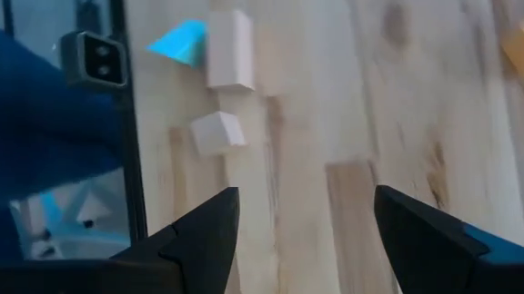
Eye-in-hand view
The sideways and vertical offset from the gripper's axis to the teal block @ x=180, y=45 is 9 cm left and 5 cm up.
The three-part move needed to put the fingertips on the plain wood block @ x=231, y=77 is 5 cm left, 3 cm up and 14 cm forward.
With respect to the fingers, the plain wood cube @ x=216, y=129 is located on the left.
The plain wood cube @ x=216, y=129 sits 24 cm from the camera.
